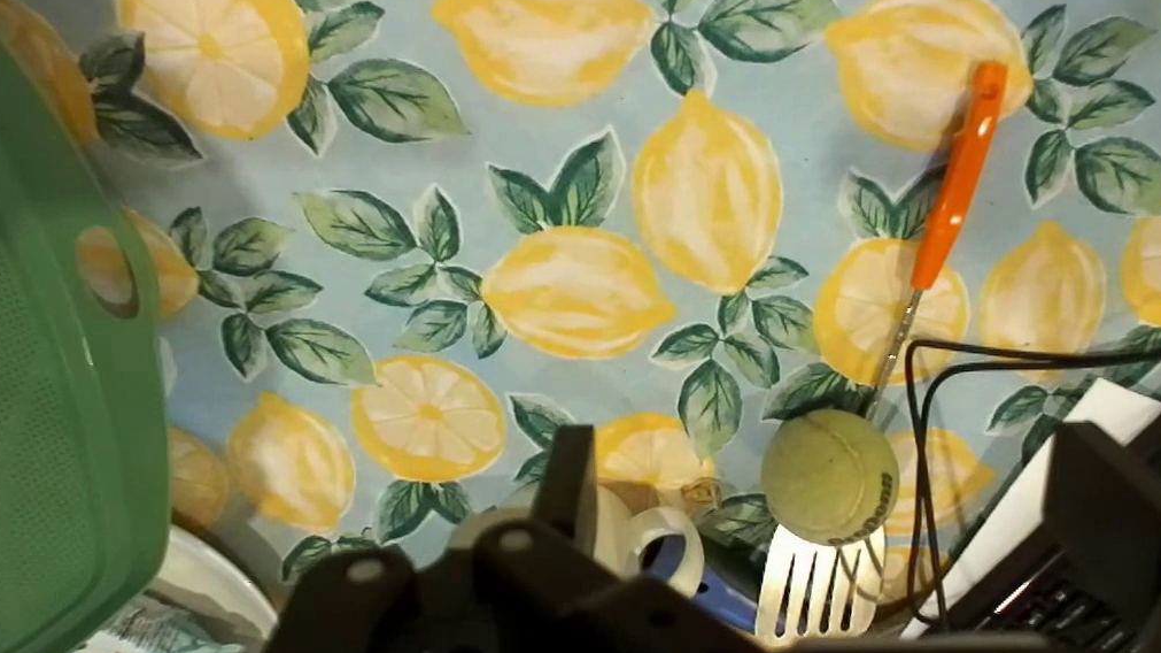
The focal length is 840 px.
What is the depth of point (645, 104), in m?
0.370
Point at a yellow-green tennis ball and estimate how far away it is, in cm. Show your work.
Position in the image: (829, 475)
Edge pixels: (768, 446), (891, 508)
Size in the image = √((891 − 768)² + (508 − 446)²) = 138 px
Real size ≈ 6.3 cm
Depth = focal length × real size ÷ size in the image = 840 × 6.3 ÷ 138 = 38.3 cm
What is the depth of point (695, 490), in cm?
45.1
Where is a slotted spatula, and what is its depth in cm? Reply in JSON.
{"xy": [822, 585], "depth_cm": 45.5}
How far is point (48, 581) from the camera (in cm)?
36.0
